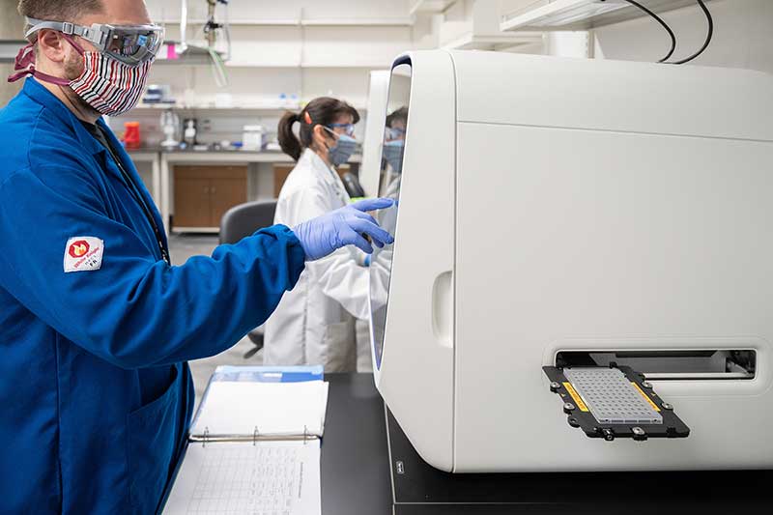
- measured depth of the woman in white lab coat: 3.02 m
